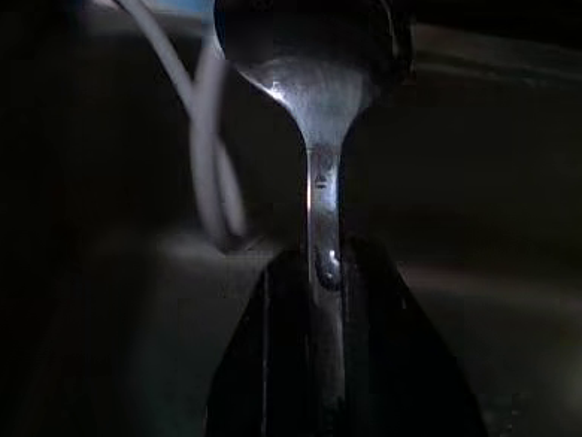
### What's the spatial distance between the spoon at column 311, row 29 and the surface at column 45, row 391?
approx. 33.2 cm

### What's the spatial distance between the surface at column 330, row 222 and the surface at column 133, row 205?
approx. 34.1 cm

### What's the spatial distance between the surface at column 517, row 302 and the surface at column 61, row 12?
approx. 38.7 cm

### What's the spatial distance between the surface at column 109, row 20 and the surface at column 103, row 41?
approx. 1.4 cm

